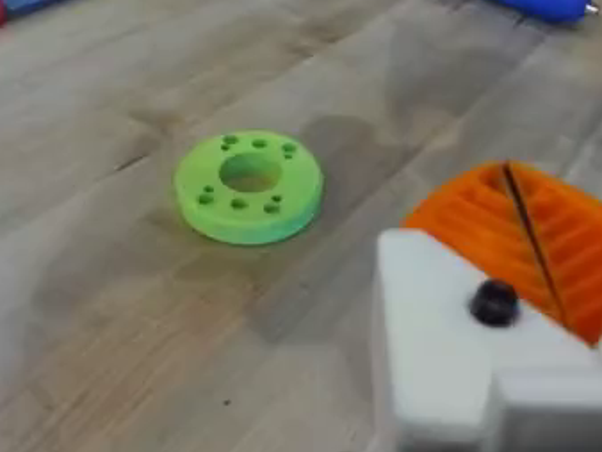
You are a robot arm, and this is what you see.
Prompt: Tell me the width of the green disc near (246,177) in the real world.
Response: 86 millimetres

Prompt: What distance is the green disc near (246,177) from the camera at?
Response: 415 millimetres

